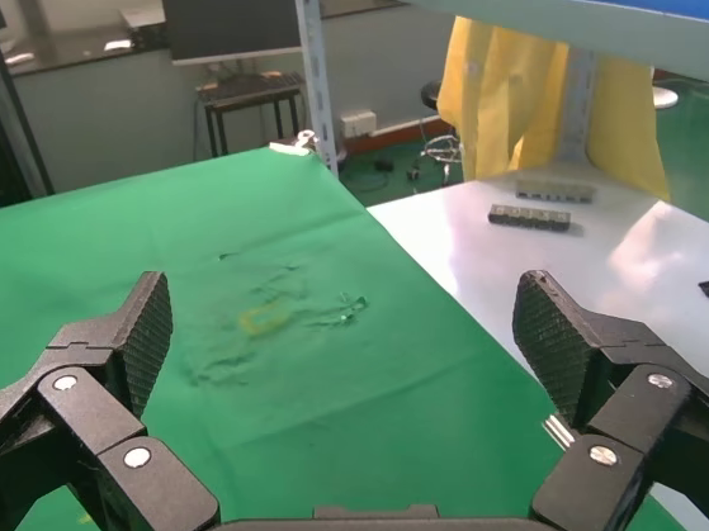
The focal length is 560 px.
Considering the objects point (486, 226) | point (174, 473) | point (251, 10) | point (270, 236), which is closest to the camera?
point (174, 473)

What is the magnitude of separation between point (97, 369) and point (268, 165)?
2.392ft

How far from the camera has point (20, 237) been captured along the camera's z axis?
0.679 metres

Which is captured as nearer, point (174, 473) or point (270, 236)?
point (174, 473)

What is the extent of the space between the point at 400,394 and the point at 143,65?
2142 mm

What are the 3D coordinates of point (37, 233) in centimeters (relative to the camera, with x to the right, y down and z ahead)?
(-41.2, -4.1, 68.5)

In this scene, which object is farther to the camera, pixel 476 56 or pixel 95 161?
pixel 95 161

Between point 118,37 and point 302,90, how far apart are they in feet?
2.601

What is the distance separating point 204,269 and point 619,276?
1.663 feet

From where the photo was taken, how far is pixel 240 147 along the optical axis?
2407 mm

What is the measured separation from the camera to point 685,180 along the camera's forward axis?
2.255m

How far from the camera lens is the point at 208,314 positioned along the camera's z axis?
1.756 ft

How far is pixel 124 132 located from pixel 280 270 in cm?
198.4

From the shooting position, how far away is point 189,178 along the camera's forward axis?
0.789 metres

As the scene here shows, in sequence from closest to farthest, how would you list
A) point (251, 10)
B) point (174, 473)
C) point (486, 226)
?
point (174, 473) → point (486, 226) → point (251, 10)

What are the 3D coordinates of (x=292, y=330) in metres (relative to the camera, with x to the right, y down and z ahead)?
(-0.059, 0.060, 0.511)

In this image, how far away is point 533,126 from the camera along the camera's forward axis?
99.9 cm

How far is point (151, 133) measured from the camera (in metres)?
2.313

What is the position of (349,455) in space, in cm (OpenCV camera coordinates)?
(-0.5, 13.6, 39.7)

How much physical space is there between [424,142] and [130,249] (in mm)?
2329

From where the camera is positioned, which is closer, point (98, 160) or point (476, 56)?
point (476, 56)

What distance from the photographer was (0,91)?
1.949 metres

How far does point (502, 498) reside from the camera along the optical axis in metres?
0.365
